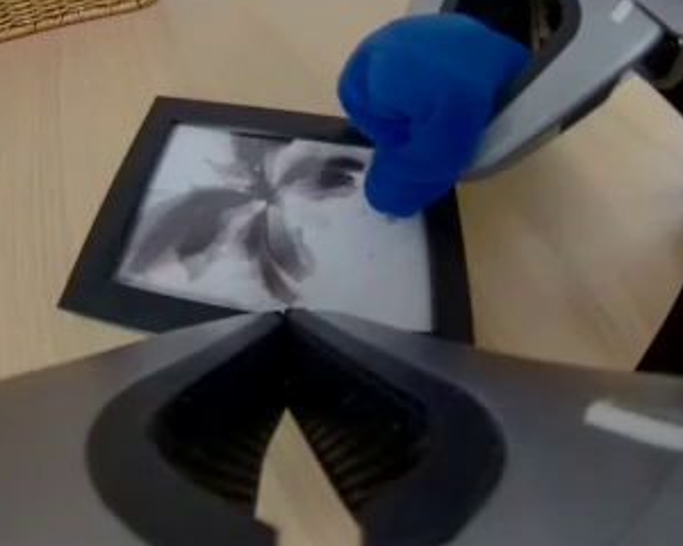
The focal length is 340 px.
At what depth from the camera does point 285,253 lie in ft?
0.450

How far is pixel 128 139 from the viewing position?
5.79 inches

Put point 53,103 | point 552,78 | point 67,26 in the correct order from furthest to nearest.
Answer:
point 67,26 > point 53,103 > point 552,78

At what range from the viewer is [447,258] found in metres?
0.149

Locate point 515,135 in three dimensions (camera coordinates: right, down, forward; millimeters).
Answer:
(66, -46, 116)

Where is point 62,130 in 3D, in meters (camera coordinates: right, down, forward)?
(-0.155, -0.069, 0.140)

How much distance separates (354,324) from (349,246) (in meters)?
0.043

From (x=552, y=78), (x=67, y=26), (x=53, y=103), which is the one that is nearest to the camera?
(x=552, y=78)

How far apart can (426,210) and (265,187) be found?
0.240 feet

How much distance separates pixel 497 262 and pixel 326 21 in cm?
20.1

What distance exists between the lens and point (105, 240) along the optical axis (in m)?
0.122

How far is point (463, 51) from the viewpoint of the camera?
97 mm

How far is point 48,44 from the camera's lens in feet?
0.511

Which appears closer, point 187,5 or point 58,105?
point 58,105

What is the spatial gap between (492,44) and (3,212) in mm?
234

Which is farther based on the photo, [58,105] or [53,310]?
[58,105]

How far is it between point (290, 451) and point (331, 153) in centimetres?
12.5

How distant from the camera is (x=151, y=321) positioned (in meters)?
0.118

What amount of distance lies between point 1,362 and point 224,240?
11.0 cm

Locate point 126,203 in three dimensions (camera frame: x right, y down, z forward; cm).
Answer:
(-9.2, -2.5, 12.9)

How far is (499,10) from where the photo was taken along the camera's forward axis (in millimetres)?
128

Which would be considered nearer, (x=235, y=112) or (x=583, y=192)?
(x=235, y=112)

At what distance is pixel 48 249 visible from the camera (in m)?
0.123
